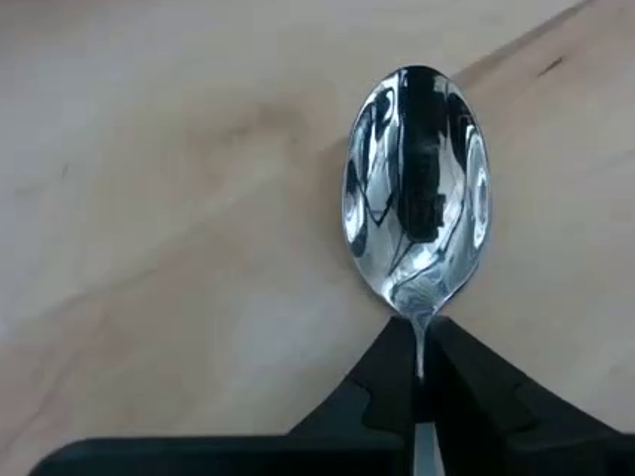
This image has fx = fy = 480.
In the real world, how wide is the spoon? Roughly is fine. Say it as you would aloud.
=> thirty-two millimetres
